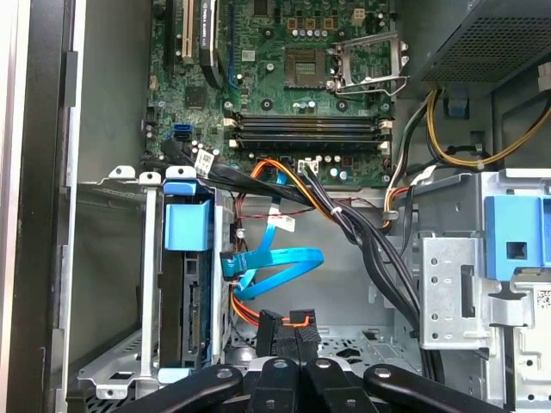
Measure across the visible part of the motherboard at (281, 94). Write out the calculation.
Real size ≈ 24.0 cm
Opposite edges: (149, 94), (389, 94)
Apparent size = 389 − 149 = 240 px
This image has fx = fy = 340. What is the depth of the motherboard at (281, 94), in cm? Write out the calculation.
Depth = focal length × real size / apparent size = 340 × 24.0 / 240 = 34.0 cm
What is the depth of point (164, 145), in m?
0.293
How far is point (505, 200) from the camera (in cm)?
18.0
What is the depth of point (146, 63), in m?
0.341
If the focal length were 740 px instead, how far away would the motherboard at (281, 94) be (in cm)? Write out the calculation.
Depth = focal length × real size / apparent size = 740 × 24.0 / 240 = 74.0 cm
